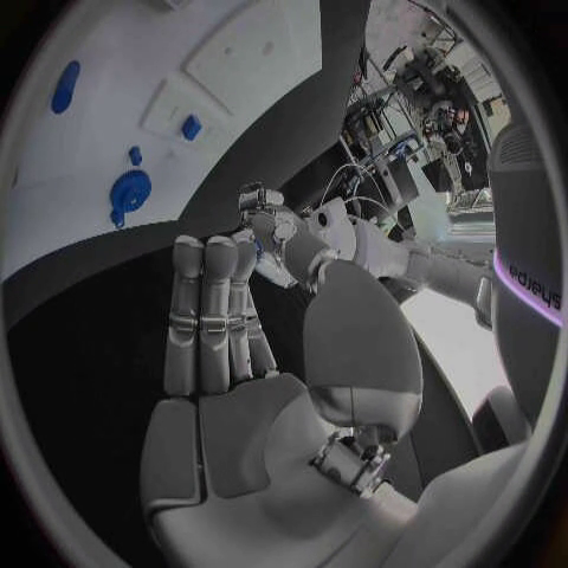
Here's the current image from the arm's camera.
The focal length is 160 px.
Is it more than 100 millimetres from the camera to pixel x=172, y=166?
yes

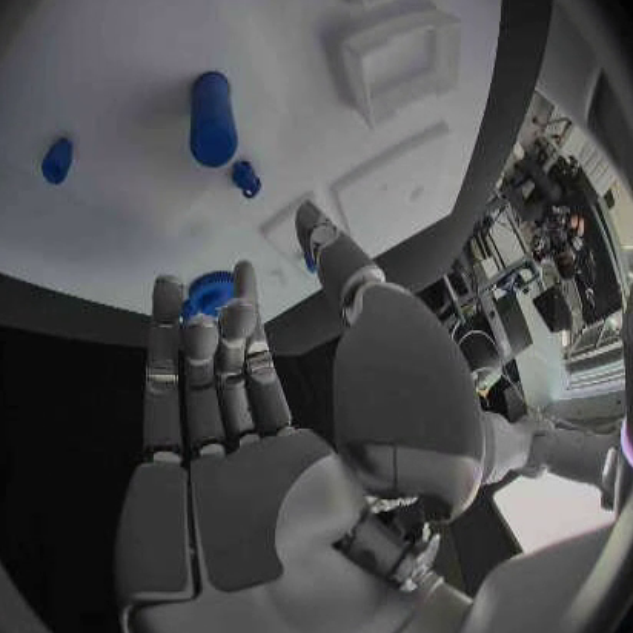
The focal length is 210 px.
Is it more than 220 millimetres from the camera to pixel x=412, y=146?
no

